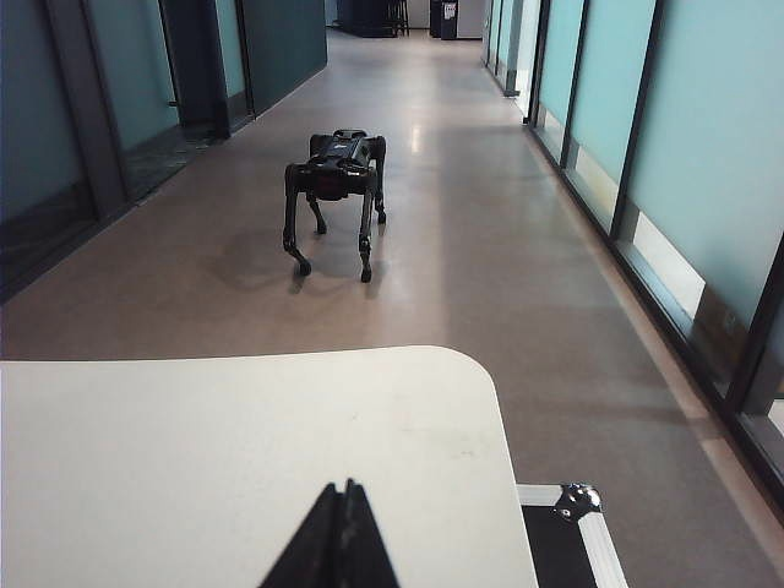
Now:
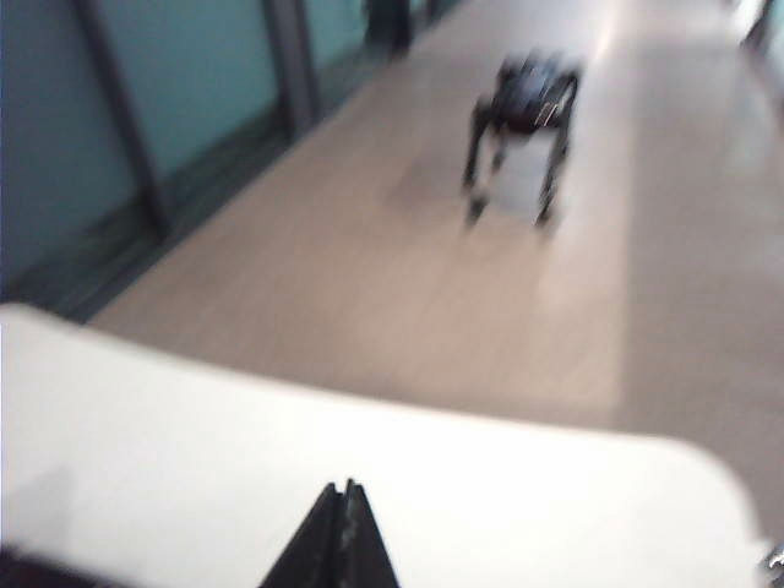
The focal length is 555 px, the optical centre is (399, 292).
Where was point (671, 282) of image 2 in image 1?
[486, 314]
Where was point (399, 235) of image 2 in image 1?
[223, 300]
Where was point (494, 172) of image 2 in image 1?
[318, 237]
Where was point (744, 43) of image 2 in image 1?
[526, 125]
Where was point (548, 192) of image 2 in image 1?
[365, 243]
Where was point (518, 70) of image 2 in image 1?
[329, 137]
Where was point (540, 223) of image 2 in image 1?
[365, 277]
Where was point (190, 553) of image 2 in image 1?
out of view
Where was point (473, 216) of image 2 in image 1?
[300, 276]
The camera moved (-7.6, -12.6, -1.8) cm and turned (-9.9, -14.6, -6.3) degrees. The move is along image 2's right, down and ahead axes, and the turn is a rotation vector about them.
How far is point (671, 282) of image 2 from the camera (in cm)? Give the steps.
Same point in image 1: (486, 314)
Lens distortion: small
With the camera's turn undone = (486, 314) rotated by (9.9, 14.6, 6.3) degrees = (644, 234)
Shift in y = 234 − 282 = -48 px
Pixels from centre = 234 − 292 = -58 px
Depth = (focal length × move down − pixels from centre × move ahead) / shift = (555 × (-12.6) − (-58) × (-1.8)) / (-48) = (-6993 − 104.4) / (-48) = -7097.4 / (-48) = 147.9 cm
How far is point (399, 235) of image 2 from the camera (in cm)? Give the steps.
Same point in image 1: (223, 300)
Lens distortion: small
With the camera's turn undone = (223, 300) rotated by (9.9, 14.6, 6.3) degrees = (374, 194)
Shift in y = 194 − 235 = -41 px
Pixels from centre = 194 − 292 = -98 px
Depth = (focal length × move down − pixels from centre × move ahead) / shift = (555 × (-12.6) − (-98) × (-1.8)) / (-41) = (-6993 − 176.4) / (-41) = -7169.4 / (-41) = 174.9 cm
